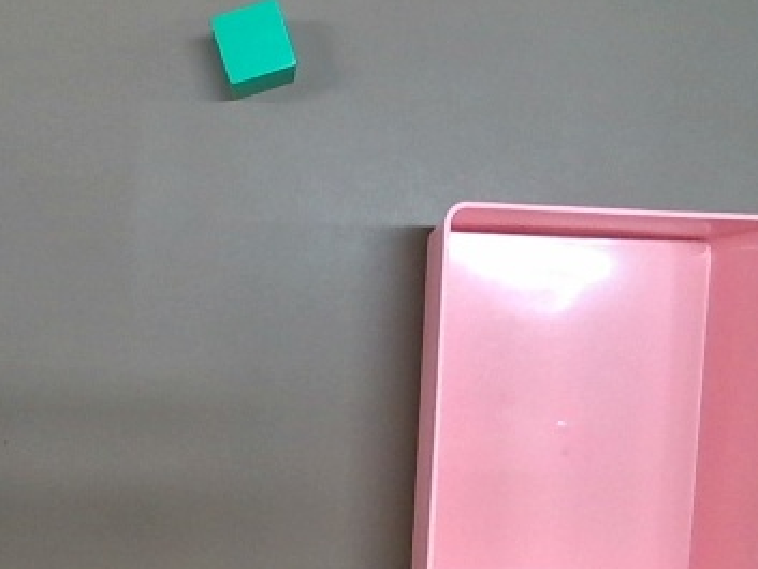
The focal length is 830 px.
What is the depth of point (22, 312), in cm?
64.0
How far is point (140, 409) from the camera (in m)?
0.646
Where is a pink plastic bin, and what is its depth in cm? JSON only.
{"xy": [610, 351], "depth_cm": 64.6}
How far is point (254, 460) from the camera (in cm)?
64.9
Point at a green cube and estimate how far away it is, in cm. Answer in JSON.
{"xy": [254, 35], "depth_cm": 58.4}
